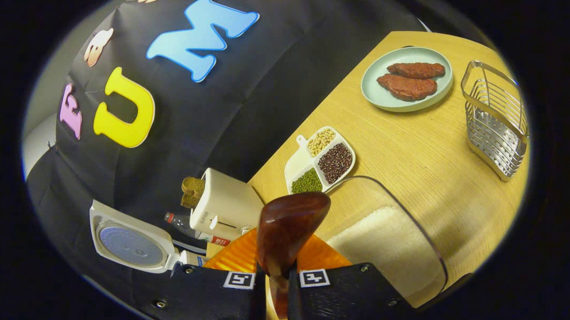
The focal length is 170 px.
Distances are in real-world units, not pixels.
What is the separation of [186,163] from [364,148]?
1.932 feet

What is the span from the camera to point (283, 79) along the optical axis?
0.482 metres

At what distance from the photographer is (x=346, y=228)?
217 millimetres

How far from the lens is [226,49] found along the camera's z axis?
0.405 m

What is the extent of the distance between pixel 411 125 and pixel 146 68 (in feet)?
2.498

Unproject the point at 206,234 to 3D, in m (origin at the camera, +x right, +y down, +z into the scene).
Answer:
(-0.181, 0.203, 0.336)

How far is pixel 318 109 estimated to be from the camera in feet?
1.537

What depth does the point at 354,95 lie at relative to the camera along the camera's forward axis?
0.363 meters

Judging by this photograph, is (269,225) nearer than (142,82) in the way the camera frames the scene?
Yes

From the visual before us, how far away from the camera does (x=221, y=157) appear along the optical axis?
583 mm

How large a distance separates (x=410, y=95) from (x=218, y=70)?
51.5 cm

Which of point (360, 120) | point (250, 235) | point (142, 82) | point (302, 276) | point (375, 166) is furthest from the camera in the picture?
point (142, 82)

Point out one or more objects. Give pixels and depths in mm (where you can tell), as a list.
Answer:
- dark wooden spoon (288, 226): 68 mm
- wooden table (412, 140): 198 mm
- wire metal holder (497, 120)

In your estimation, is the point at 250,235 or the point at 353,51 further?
the point at 353,51

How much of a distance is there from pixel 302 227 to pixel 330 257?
4.9 centimetres

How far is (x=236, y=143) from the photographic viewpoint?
1.870ft

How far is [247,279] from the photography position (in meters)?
0.063

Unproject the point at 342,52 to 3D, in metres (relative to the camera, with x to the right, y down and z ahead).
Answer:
(0.198, -0.398, 0.436)
